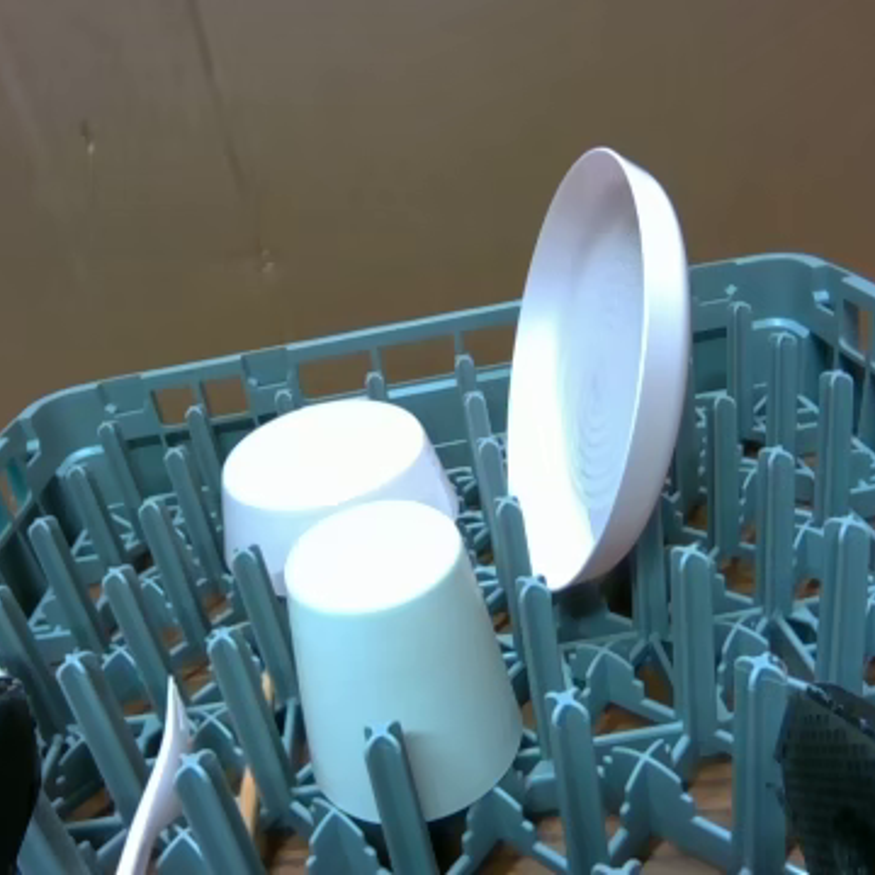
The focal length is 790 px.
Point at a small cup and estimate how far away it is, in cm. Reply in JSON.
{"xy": [392, 621], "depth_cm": 22.7}
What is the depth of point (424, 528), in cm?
25.1
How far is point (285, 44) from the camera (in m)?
0.525
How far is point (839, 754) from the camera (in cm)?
8.2
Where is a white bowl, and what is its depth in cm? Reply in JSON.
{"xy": [601, 348], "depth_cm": 35.4}
